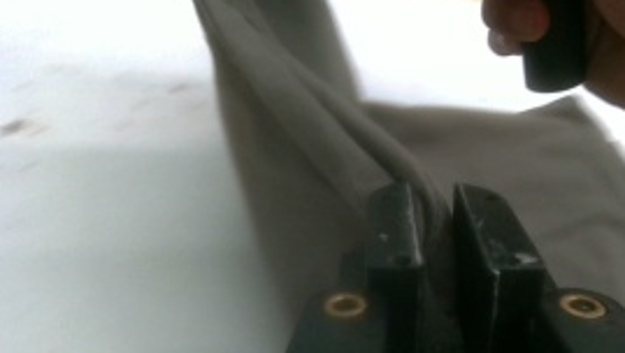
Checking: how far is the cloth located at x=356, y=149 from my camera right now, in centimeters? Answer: about 13 cm
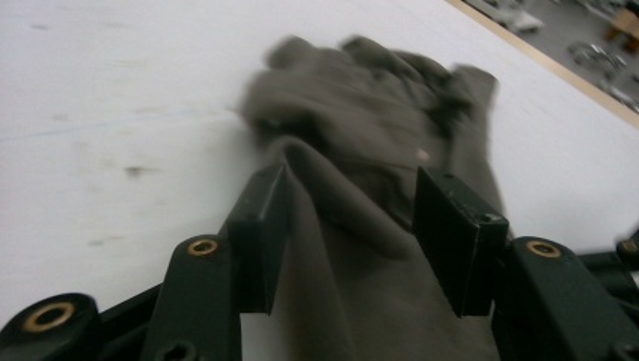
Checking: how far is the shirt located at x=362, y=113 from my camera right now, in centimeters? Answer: about 21 cm
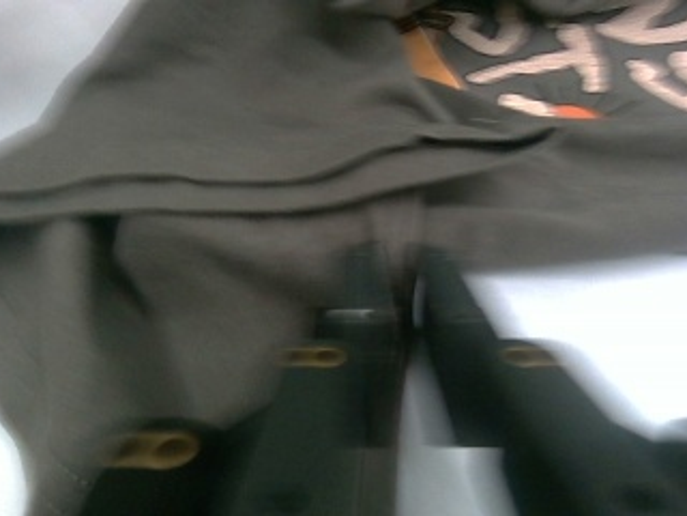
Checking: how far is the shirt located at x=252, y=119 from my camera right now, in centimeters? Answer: about 16 cm
